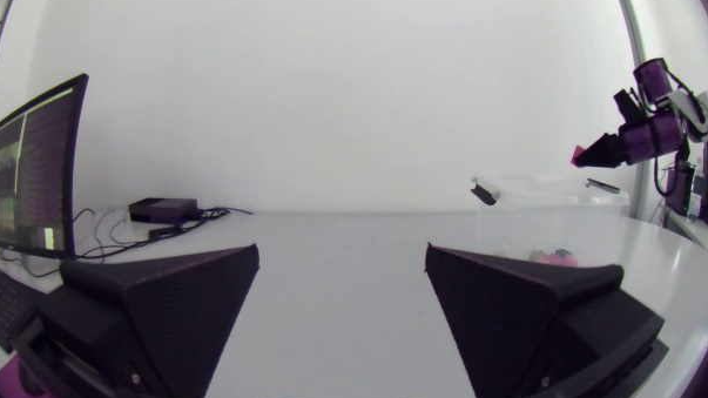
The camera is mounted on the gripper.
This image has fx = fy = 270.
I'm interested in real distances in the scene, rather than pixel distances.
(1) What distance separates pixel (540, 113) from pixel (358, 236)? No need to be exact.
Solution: 750 mm
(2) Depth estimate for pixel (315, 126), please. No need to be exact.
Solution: 744 mm
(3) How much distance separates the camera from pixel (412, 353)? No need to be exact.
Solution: 276 mm
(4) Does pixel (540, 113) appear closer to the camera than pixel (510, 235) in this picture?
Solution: no
